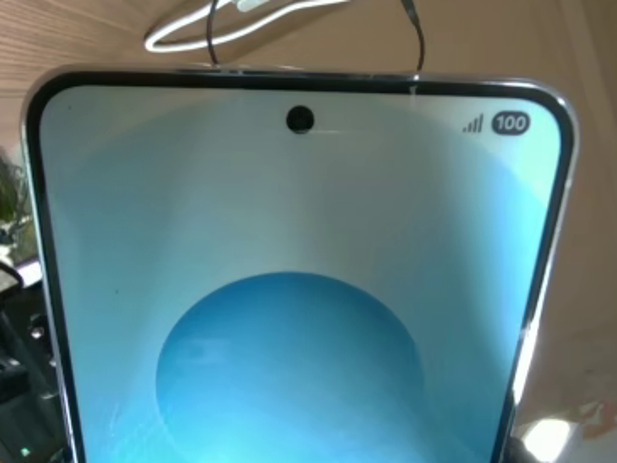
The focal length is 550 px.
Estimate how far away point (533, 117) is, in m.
0.067
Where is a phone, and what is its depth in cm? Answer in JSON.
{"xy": [297, 219], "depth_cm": 7.1}
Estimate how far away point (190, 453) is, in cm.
8.4
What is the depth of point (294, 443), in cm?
8.3
